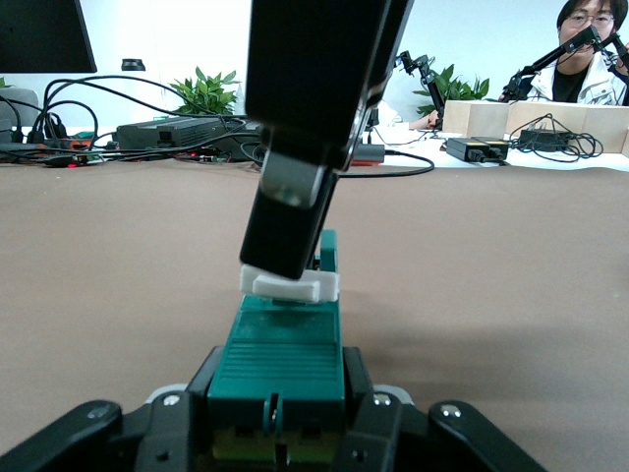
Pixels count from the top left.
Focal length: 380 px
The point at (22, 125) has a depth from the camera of 818 mm.
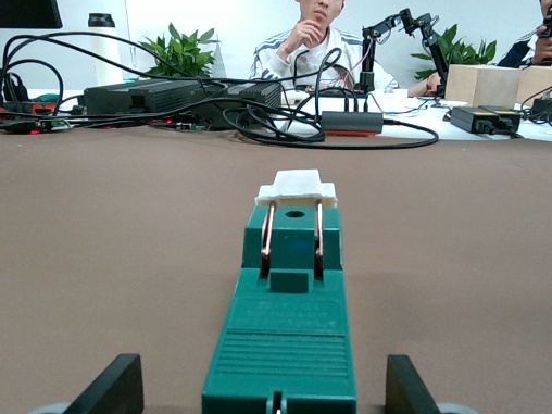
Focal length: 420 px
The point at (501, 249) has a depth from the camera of 264 mm.
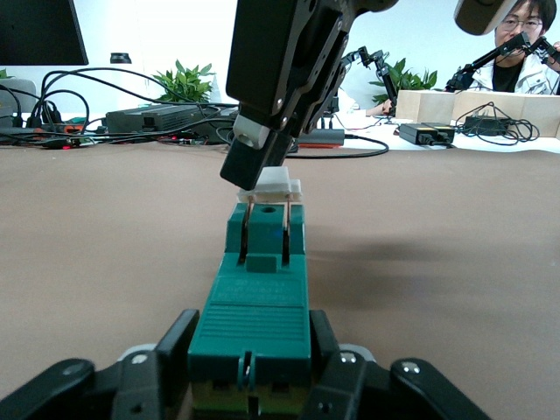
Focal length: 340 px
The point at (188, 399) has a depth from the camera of 135 mm.
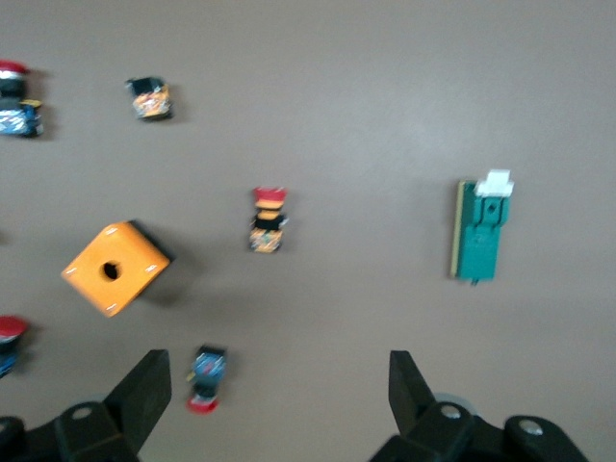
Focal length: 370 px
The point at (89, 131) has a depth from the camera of 441 mm.
